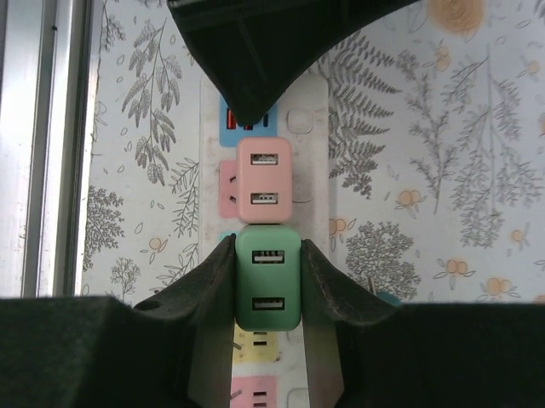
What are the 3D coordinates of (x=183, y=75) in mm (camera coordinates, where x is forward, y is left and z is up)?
(225, 61, 86)

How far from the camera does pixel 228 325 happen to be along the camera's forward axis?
0.309 feet

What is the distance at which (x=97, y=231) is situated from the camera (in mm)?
214

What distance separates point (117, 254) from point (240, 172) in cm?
11.7

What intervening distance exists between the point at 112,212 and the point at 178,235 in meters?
0.045

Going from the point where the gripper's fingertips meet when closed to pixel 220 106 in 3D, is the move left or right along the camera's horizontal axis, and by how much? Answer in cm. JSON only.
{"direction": "left", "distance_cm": 3.0}

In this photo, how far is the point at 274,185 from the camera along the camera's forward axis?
5.95 inches

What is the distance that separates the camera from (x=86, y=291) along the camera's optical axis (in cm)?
21.1

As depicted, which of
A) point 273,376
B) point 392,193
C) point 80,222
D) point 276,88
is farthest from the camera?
point 392,193

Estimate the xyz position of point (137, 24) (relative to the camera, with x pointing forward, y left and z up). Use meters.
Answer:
(0.223, 0.092, 0.120)

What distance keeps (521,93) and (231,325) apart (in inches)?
11.25

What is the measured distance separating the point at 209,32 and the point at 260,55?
0.025 metres

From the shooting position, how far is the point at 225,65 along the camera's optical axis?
153mm

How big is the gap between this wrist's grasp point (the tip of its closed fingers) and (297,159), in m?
0.070

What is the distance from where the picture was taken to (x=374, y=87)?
0.242 m

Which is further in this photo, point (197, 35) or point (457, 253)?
point (457, 253)

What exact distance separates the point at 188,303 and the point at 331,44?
11.9 cm

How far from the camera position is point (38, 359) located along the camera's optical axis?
0.031 meters

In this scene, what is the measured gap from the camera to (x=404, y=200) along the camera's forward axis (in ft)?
0.791

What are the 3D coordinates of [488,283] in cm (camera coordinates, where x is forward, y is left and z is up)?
(24.7, -15.9, -6.0)

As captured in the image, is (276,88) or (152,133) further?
(152,133)

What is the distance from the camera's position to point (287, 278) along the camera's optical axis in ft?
0.433

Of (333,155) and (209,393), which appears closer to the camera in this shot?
(209,393)

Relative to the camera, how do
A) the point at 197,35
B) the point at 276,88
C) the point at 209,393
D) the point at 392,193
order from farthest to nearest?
the point at 392,193 > the point at 276,88 > the point at 197,35 > the point at 209,393

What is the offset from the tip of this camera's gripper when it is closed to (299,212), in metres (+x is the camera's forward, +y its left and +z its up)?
(0.051, -0.017, 0.014)

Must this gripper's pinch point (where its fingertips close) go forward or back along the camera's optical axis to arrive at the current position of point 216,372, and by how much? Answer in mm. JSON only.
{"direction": "back", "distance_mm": 72}

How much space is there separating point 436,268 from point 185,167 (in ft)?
0.630
